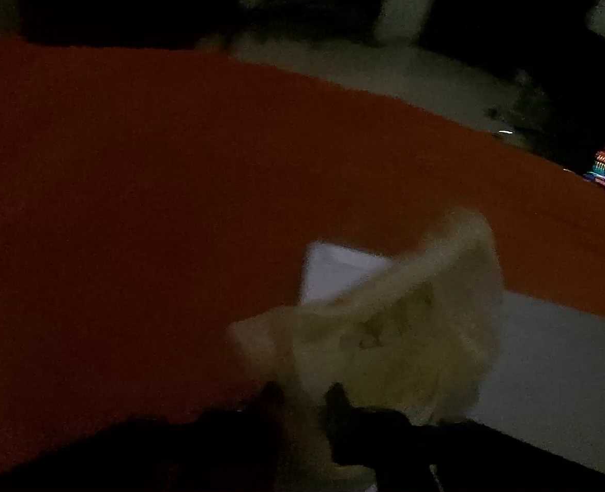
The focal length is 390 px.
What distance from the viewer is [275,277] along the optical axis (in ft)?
0.98

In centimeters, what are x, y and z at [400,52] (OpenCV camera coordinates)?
(65.1, -134.5, 237.3)

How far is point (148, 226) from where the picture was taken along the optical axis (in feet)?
1.02

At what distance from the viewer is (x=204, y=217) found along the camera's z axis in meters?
0.33

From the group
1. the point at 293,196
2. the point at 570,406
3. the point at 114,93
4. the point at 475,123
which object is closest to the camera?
the point at 570,406

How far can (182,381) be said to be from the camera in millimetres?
228

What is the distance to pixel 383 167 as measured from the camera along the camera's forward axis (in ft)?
1.41

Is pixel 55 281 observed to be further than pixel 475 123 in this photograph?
No

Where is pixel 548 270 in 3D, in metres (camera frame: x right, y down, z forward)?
(0.275, 0.018, 0.372)

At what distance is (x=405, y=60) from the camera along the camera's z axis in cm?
226.1

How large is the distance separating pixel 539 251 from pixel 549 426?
242mm

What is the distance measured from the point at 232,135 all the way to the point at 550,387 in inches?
15.49

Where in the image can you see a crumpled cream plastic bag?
(392, 334)

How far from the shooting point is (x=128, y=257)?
286 mm

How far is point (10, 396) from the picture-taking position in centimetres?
19.1

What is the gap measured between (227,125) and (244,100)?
0.07 m

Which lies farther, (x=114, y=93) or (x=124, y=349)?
(x=114, y=93)

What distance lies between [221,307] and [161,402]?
0.08 meters
